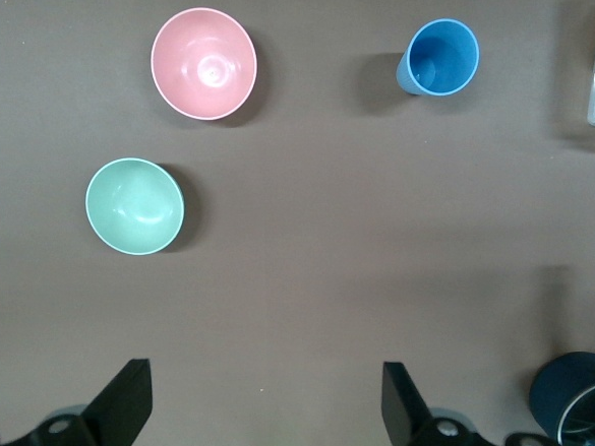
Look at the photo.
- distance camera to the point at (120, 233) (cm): 56.2
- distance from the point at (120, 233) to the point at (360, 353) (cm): 41.4
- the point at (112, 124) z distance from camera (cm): 56.6
